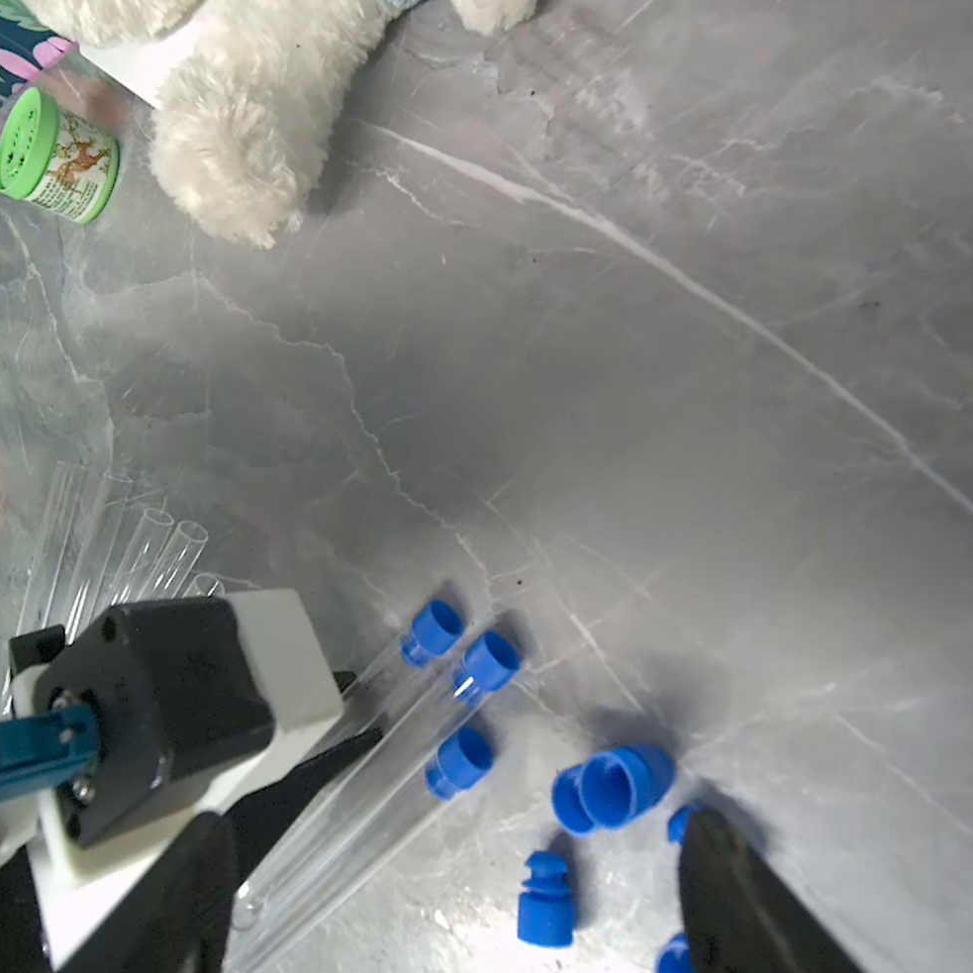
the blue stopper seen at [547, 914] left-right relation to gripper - Right
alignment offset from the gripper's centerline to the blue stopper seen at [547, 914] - 29 mm to the right and 96 mm down
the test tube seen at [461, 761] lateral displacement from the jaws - 7 mm to the right
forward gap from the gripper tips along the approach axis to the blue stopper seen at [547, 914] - 50 mm
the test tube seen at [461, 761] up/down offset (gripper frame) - 80 mm down
